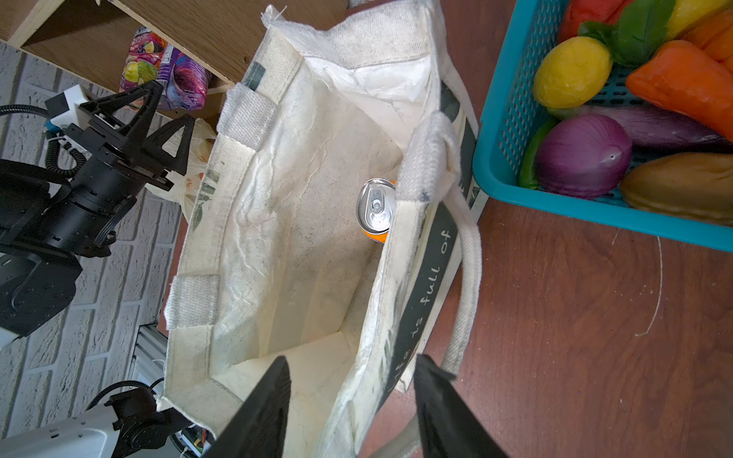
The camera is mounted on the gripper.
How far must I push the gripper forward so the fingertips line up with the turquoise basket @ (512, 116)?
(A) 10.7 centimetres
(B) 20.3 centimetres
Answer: (B)
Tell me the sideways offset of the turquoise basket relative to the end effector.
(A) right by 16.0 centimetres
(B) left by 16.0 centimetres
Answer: (A)
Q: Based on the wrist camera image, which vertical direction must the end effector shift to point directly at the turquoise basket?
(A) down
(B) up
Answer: (B)
